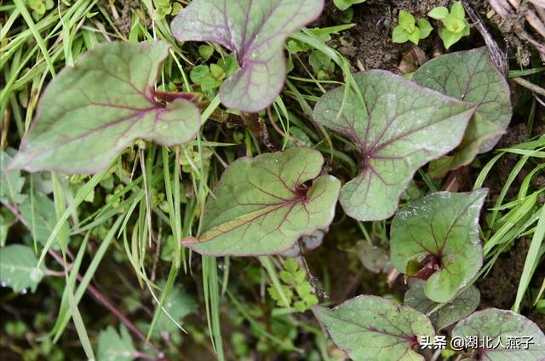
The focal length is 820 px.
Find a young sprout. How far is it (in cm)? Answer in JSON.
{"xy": [410, 29], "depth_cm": 30.6}
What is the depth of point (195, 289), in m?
0.40
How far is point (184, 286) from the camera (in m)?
0.39
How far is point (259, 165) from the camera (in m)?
0.30
